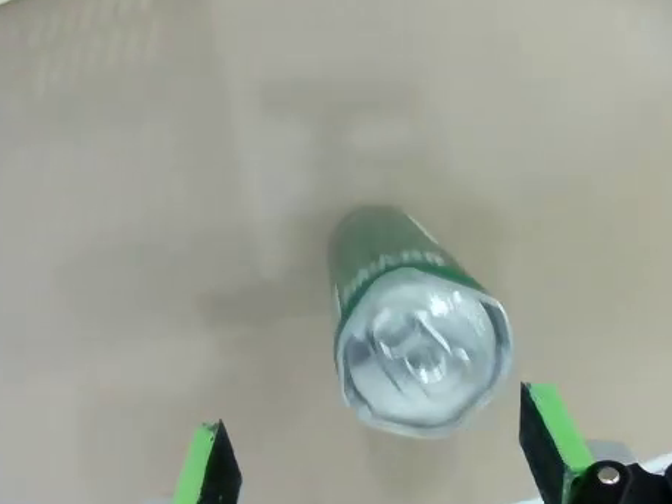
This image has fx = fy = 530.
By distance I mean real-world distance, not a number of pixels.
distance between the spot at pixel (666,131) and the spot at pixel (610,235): 78 mm
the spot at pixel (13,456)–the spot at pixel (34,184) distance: 167 mm
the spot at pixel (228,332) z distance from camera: 272 mm
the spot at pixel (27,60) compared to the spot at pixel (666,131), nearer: The spot at pixel (27,60)
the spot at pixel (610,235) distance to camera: 290 mm
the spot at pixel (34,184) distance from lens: 244 mm
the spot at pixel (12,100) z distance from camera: 234 mm
